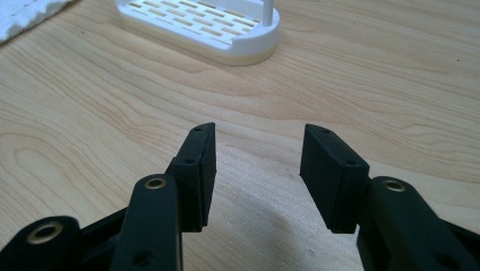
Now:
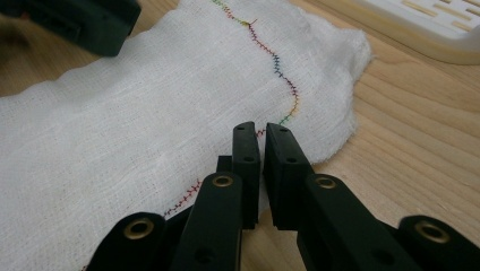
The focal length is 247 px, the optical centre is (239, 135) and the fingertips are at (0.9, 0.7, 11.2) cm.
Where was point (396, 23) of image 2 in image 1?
[194, 43]
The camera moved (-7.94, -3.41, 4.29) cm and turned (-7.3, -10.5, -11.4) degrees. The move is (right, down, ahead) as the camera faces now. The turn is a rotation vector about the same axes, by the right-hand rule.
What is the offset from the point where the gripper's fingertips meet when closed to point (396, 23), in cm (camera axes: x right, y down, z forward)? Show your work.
Match in image 1: (194, 43)
Lens distortion: small
Without the rotation = (194, 43) rotated by (7.3, 10.5, 11.4) degrees = (261, 3)
Parallax in x = 261 − 396 = -135 px
Pixels from centre = 261 − 239 = 22 px
Depth = (focal length × move right − pixels from centre × move ahead) ÷ parallax = (247 × (-7.94) − 22 × 4.29) ÷ (-135) = (-1961.18 − 94.38) ÷ (-135) = -2055.56 ÷ (-135) = 15.2 cm
Right of the camera ≈ 9.8 cm
Down from the camera ≈ -7.0 cm
Offset = (right, down, depth) − fingertips = (9.8, -7.0, 15.2) − (0.9, 0.7, 11.2) = (8.9, -7.7, 4.0) cm
Would the fingertips close on that exact spot? no
